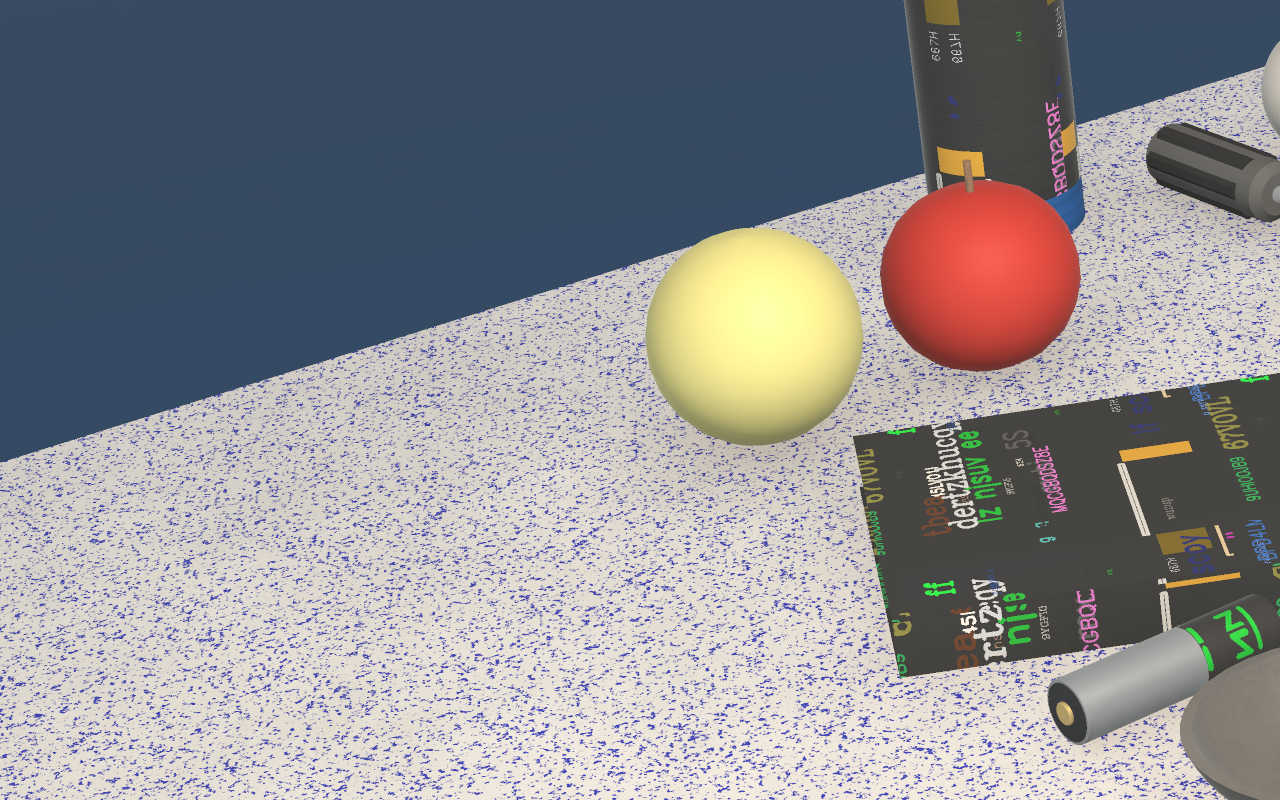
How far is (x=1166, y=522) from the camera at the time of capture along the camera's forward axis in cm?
109.8

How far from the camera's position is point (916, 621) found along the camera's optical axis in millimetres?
1070

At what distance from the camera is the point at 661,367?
3.945 ft

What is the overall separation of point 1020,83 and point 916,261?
11.5cm

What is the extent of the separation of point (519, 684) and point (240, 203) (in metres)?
3.039

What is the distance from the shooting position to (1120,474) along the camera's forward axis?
3.706ft

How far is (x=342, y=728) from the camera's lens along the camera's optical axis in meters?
1.097

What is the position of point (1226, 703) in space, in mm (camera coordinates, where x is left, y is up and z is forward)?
(-149, -77, 1006)

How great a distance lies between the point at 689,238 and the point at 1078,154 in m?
2.503

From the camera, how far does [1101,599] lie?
1070mm

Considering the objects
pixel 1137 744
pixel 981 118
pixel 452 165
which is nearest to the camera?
pixel 1137 744

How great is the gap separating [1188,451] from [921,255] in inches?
4.96

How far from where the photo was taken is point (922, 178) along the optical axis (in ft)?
4.611

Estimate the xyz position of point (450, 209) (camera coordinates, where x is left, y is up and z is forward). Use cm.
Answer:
(19.1, 19.2, 400.5)

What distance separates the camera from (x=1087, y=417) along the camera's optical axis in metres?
1.167

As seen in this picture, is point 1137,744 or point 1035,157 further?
point 1035,157

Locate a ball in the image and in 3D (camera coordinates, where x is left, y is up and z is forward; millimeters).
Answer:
[754, 336], at (-34, 19, 1183)

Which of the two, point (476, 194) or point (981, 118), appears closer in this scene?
point (981, 118)
